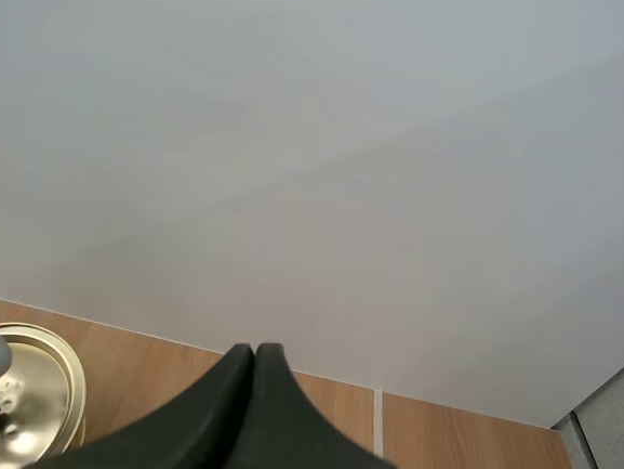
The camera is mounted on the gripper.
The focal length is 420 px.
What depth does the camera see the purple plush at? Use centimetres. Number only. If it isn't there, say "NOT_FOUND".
NOT_FOUND

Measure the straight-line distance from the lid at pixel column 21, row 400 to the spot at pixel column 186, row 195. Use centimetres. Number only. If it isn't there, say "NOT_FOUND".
25.7

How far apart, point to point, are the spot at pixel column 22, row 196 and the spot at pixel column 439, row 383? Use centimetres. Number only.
55.8

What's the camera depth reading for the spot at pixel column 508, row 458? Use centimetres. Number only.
54.4

